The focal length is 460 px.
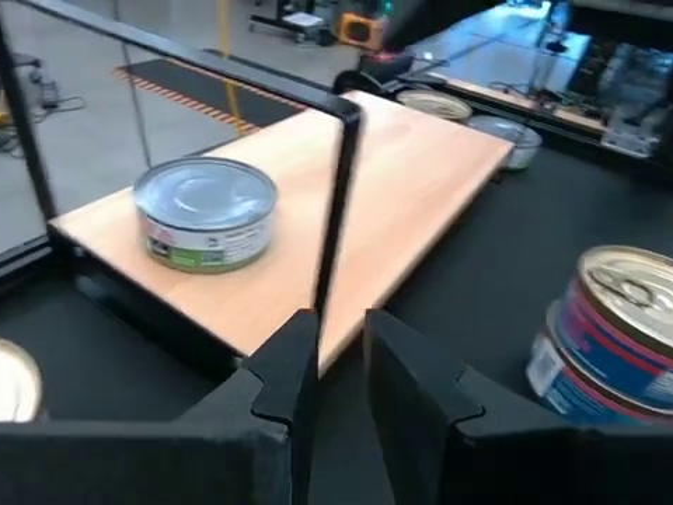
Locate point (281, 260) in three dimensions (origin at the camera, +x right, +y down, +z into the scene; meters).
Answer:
(-0.035, 0.005, 0.284)

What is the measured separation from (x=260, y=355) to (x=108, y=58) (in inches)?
143.07

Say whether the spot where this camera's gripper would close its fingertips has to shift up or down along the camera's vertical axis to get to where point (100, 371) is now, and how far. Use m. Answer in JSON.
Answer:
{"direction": "down", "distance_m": 0.048}

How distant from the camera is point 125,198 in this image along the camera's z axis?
30.4 cm

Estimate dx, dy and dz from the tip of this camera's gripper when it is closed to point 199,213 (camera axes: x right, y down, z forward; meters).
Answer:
(-0.079, -0.042, 0.145)

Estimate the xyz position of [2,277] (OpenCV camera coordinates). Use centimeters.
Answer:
(-21.0, 1.5, 26.6)

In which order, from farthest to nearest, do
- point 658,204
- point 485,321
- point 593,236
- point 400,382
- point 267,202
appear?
point 658,204 → point 593,236 → point 485,321 → point 267,202 → point 400,382

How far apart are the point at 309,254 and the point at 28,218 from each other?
1714 mm

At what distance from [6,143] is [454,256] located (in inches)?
90.34

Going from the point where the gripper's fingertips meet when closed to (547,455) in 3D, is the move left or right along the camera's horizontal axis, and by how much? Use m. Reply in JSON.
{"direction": "right", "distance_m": 0.018}

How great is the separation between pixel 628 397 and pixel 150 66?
3373mm

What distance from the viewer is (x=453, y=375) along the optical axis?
0.07 m

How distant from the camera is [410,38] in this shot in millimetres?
234

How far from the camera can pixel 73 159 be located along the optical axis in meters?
1.95

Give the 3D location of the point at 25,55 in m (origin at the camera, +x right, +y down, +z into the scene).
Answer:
(-1.957, -1.244, 2.685)

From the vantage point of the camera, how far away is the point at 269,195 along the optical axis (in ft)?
0.93

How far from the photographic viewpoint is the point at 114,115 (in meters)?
2.34

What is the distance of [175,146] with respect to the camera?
2174mm

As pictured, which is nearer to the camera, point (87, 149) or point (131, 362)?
point (131, 362)

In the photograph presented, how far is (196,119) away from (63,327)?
7.821 feet

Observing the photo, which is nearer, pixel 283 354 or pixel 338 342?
pixel 283 354

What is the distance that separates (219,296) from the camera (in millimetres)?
249

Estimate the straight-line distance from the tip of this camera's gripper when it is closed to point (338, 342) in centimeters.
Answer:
13.3

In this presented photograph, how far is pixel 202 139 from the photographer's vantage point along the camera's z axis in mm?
2271

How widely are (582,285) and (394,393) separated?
0.21 m

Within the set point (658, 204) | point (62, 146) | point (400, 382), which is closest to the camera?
point (400, 382)

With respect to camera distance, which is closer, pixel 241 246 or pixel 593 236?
pixel 241 246
